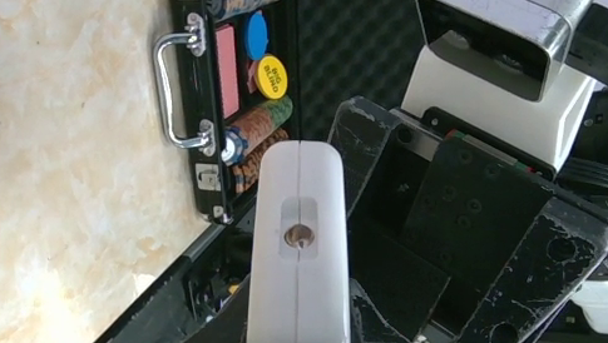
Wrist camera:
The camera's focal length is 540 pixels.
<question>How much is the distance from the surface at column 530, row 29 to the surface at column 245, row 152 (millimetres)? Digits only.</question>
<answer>450</answer>
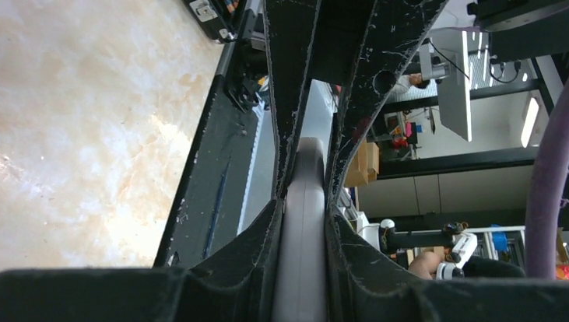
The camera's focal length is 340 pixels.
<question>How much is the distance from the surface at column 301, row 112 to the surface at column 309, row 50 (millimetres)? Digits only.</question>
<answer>27</answer>
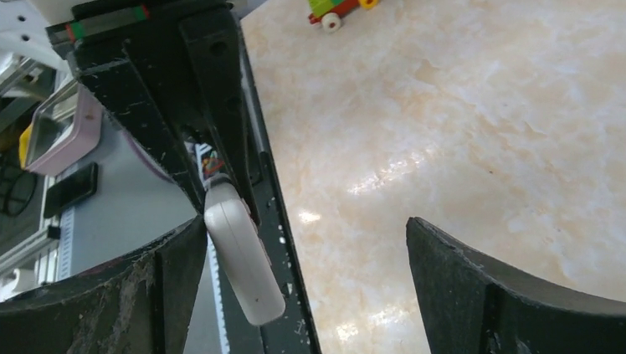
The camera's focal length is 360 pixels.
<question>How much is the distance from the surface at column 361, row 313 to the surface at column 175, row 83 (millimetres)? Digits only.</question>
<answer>328</answer>
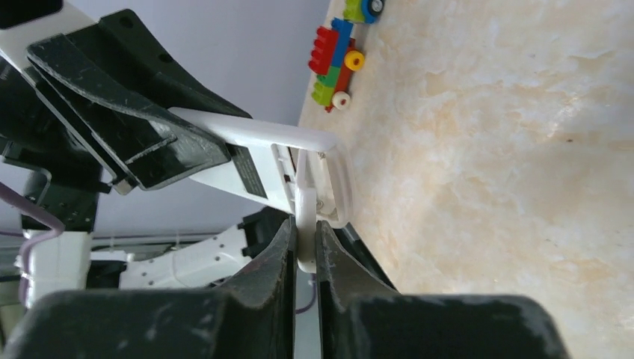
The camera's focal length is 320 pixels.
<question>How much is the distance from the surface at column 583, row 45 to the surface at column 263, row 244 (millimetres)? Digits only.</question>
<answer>410</answer>
